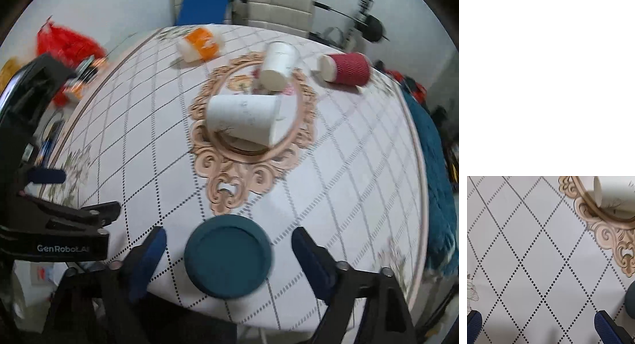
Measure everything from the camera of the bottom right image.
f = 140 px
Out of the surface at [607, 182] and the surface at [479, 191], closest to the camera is the surface at [607, 182].
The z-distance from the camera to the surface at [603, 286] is 20.0 centimeters.
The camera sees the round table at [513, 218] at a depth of 21.9 centimeters.
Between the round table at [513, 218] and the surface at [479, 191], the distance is 10.6 centimeters.
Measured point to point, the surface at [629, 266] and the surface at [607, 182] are 13.3 centimeters apart.
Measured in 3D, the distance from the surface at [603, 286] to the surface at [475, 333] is 17.9 centimeters.
